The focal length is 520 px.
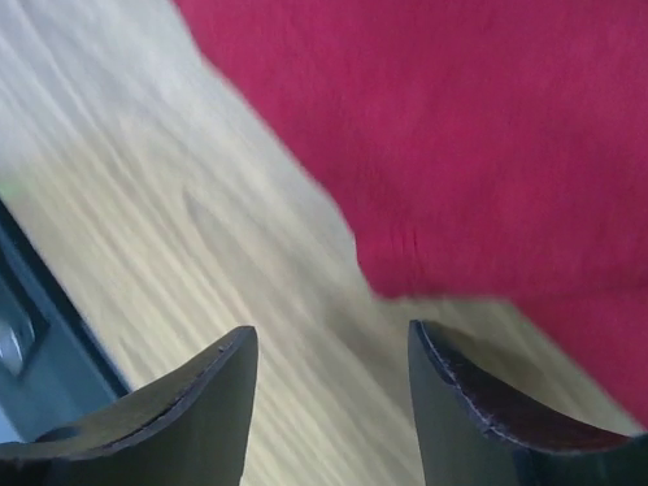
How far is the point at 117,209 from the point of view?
0.22 m

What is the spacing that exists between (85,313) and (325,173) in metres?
0.18

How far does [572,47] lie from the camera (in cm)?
9.2

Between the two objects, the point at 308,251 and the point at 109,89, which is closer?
the point at 308,251

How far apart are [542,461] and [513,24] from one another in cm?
8.4

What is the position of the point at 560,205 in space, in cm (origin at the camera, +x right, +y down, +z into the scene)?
(4.4, -0.7, 9.4)

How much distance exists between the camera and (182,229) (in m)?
0.20

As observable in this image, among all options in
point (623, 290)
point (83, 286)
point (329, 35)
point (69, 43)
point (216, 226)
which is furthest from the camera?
point (83, 286)

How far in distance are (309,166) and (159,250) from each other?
0.10m

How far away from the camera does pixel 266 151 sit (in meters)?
0.17

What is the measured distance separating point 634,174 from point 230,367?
8.8 cm

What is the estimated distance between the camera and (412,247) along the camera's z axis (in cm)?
11.9

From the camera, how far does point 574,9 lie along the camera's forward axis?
9.1 cm

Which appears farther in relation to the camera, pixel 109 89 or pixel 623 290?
pixel 109 89

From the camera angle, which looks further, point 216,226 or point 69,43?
point 69,43

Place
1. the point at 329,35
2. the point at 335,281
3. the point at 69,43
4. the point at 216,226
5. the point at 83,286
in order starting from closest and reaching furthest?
the point at 329,35, the point at 335,281, the point at 216,226, the point at 69,43, the point at 83,286

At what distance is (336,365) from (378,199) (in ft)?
0.23

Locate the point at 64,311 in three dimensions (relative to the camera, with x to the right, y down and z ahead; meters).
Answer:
(-0.138, 0.037, 0.278)

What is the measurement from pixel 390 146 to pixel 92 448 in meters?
0.08

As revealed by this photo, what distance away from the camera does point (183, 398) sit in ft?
0.30

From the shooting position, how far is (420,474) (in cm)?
15.8

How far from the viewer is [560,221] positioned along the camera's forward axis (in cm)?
9.5

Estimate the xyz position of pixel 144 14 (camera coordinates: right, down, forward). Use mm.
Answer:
(-62, -79, 184)
